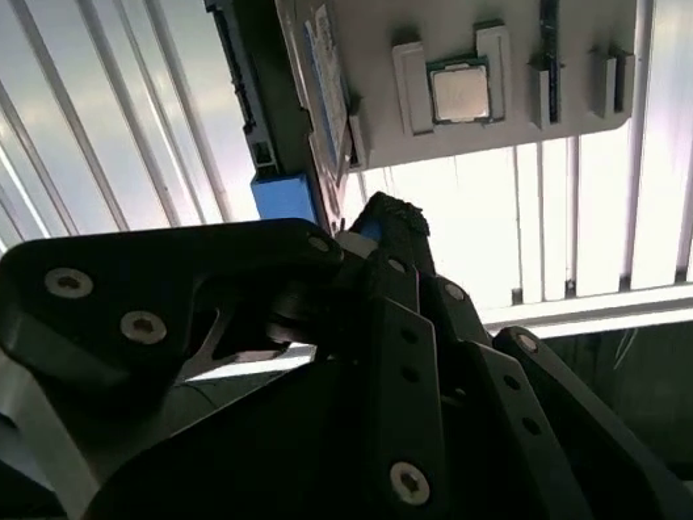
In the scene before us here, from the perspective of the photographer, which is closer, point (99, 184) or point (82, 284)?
point (82, 284)

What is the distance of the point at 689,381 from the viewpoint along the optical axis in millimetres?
1441

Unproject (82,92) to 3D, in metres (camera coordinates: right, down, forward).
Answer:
(-0.171, -0.108, 0.337)

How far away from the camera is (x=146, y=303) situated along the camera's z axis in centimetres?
7.7

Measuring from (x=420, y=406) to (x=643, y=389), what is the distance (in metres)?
1.677

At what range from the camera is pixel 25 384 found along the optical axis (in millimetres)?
70

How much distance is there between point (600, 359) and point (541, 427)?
1525 mm

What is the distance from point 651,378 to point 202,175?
1513mm

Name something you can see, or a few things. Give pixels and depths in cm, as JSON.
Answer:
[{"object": "blue carrier", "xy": [285, 193], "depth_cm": 18.8}, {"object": "processor chip", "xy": [460, 92], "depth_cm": 30.4}]

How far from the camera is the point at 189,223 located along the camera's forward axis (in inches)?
15.11

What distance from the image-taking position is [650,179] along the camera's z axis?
34.3 centimetres

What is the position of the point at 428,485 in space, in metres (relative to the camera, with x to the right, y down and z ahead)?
(0.010, 0.028, 0.065)

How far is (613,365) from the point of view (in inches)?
56.71

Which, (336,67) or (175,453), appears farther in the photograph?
(336,67)

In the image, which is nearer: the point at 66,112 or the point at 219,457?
the point at 219,457

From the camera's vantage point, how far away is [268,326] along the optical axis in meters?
0.109

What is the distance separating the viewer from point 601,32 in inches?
11.42

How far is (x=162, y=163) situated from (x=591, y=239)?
1.008 ft
